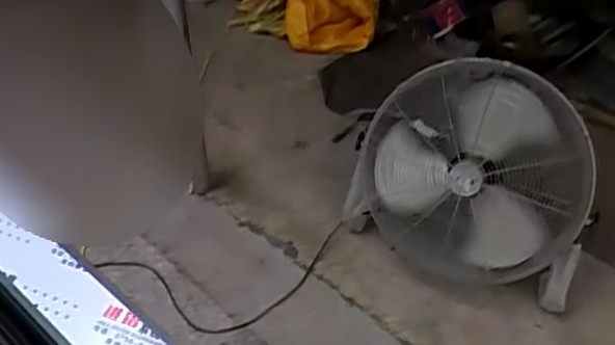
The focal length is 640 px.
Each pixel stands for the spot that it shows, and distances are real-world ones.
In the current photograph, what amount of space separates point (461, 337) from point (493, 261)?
0.697ft

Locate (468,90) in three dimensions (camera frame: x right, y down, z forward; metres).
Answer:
(0.397, -0.202, 1.589)

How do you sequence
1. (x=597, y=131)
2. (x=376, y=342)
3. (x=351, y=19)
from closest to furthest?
(x=376, y=342) → (x=597, y=131) → (x=351, y=19)

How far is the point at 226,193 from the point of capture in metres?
1.702

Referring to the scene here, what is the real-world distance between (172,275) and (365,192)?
21.47 inches

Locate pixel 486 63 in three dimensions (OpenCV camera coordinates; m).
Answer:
(0.429, -0.260, 1.538)

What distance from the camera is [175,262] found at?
1.705 metres

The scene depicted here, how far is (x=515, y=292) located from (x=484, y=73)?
1.732ft

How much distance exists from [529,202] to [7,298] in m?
1.380

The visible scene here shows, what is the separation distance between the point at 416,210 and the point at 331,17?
3.613ft

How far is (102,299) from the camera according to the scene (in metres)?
0.328

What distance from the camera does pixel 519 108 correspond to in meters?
1.439

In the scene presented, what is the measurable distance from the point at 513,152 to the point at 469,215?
0.182 meters

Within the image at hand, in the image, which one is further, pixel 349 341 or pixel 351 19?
pixel 351 19

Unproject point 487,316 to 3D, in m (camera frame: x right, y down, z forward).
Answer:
(0.423, 0.338, 1.508)

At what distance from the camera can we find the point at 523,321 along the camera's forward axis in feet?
4.933

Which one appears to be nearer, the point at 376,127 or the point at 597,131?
the point at 376,127

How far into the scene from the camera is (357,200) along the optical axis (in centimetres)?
166.6

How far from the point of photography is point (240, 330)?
5.100 ft

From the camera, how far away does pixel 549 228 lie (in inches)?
61.16

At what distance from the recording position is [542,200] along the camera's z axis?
1.534 metres

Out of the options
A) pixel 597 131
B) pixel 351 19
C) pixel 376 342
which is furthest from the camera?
pixel 351 19
